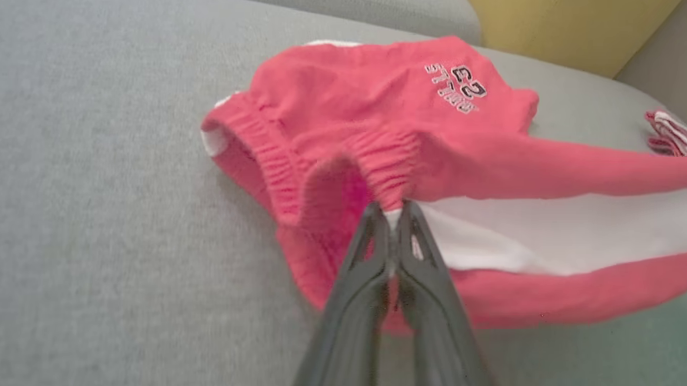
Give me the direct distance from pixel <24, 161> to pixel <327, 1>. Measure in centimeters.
~46.4 cm
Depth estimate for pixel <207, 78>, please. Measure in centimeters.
~27.4 cm
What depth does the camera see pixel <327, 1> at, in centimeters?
~55.4 cm
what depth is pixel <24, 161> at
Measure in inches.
~7.9 in
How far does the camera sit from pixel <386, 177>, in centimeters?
~10.0 cm
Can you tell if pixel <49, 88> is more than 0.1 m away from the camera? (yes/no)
yes
